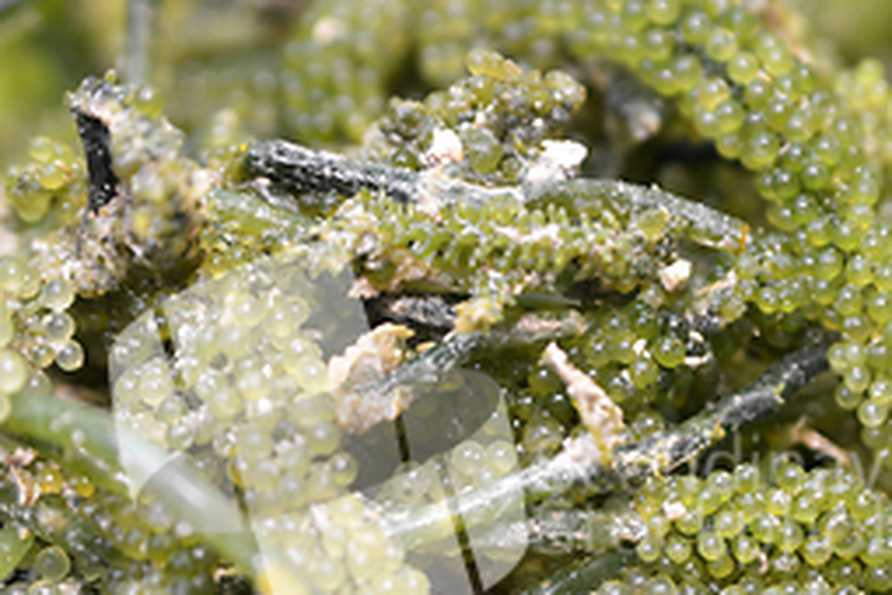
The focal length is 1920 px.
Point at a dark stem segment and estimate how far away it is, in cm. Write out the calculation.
Pixel: (470, 194)
Edges: (246, 162), (746, 225)
Apparent size = √((746 − 246)² + (225 − 162)²) = 504 px
True size ≈ 3.6 cm
Distance from the camera = focal length × true size ÷ apparent size = 1920 × 3.6 ÷ 504 = 13.7 cm
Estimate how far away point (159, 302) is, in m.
0.132
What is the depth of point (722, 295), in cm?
13.7
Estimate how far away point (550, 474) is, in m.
0.129
